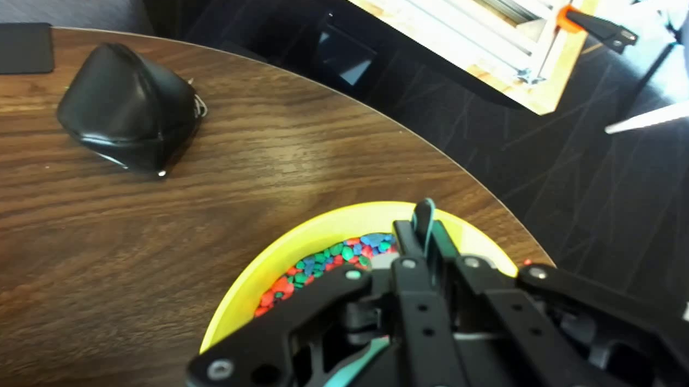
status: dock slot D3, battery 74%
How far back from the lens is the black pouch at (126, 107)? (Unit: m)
Estimated at 0.181 m.
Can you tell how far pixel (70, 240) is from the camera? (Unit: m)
Around 0.221 m.
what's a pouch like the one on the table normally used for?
Holding coins or small items
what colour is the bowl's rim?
The bowl's rim is yellow.
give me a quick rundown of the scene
The wrist camera is looking down at a rounded wood-grain table with a bowl of small multicoloured pieces and a dark pouch on it. The gripper is over the bowl, partly blocking the view. Beyond the table edge there's a dark floor and a light wooden frame with an orange and black clamp on it.
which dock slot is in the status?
The status gives dock slot D3.
